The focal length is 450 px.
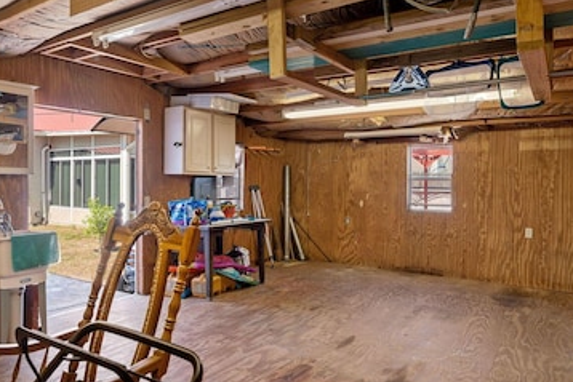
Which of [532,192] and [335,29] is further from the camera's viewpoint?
[532,192]

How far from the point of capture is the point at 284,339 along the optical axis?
365 centimetres

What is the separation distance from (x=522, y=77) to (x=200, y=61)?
2.61 meters

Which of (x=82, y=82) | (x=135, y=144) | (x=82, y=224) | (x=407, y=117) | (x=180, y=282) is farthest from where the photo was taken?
(x=82, y=224)

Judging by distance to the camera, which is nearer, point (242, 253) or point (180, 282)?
point (180, 282)

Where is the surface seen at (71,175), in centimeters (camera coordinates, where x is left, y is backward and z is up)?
(512, -1039, 39)

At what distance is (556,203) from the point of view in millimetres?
5697

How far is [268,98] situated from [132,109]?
1.54 m

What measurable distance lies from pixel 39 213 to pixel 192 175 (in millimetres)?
6599

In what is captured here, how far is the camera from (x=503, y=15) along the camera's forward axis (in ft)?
7.85

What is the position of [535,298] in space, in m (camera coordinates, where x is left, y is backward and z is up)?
(-2.76, -5.26, -1.19)

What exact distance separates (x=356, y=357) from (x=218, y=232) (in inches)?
117

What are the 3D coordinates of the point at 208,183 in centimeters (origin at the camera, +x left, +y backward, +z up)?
(102, -582, 11)

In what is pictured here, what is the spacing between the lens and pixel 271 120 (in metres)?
6.04

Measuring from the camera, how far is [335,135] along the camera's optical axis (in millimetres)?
6813

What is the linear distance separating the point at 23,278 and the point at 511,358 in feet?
11.8

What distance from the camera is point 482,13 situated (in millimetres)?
2300

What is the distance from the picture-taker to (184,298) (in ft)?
16.2

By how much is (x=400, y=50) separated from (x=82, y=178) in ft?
29.7

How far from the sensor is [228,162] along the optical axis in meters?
5.73

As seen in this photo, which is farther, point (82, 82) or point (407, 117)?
point (407, 117)

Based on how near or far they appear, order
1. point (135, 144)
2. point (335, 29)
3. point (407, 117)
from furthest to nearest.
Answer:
point (407, 117)
point (135, 144)
point (335, 29)

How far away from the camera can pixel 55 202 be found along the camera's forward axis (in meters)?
10.7
